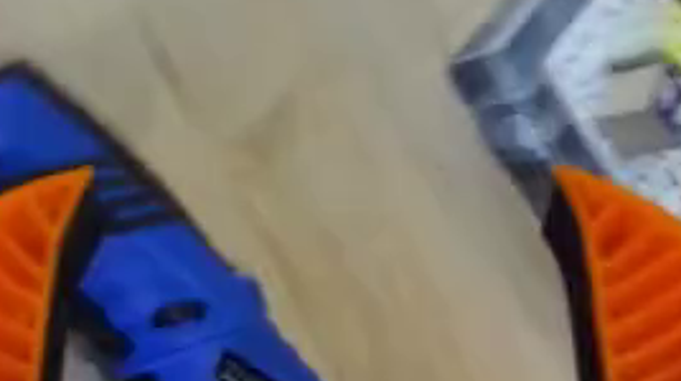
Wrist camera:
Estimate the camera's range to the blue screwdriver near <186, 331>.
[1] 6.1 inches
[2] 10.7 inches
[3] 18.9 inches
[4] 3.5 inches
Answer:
2
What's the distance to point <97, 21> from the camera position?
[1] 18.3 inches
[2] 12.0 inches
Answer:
2
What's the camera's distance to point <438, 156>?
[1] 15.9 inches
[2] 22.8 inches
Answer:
1
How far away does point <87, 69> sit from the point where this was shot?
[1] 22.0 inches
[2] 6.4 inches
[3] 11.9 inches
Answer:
3
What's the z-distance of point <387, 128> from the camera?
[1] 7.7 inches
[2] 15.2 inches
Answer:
2
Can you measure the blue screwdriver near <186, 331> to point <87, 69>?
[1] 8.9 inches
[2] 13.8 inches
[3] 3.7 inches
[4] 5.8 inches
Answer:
3
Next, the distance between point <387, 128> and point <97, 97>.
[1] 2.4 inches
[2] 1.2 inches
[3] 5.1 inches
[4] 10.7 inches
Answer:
3
